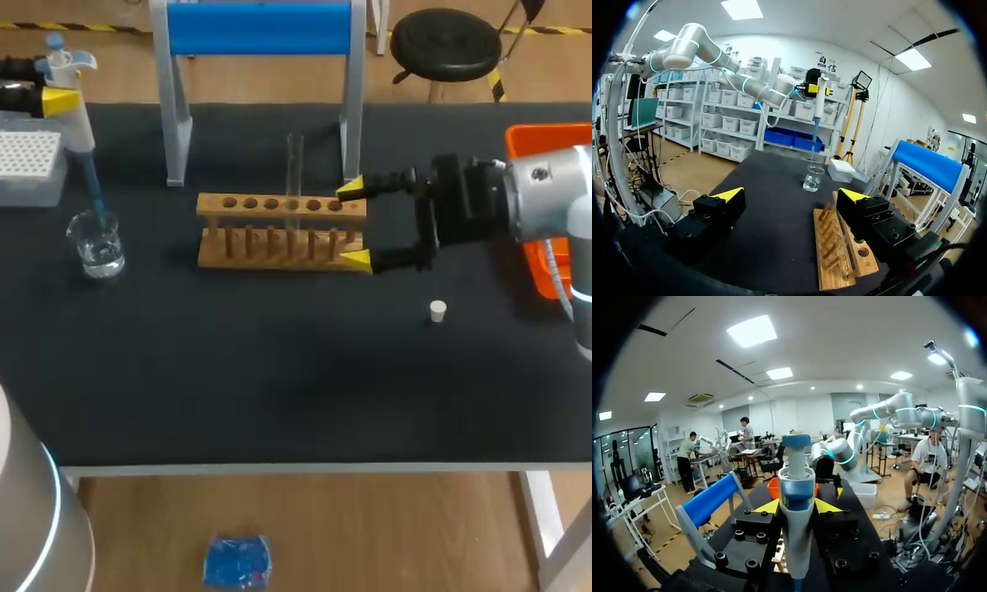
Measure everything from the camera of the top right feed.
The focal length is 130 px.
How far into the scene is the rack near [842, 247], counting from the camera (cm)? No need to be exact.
19 cm
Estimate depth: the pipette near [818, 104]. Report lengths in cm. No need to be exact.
36 cm
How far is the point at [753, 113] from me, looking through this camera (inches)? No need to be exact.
90 in
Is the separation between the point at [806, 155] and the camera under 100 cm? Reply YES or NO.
NO
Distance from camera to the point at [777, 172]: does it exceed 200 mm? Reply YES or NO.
YES
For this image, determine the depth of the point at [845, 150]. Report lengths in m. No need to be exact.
2.40 m
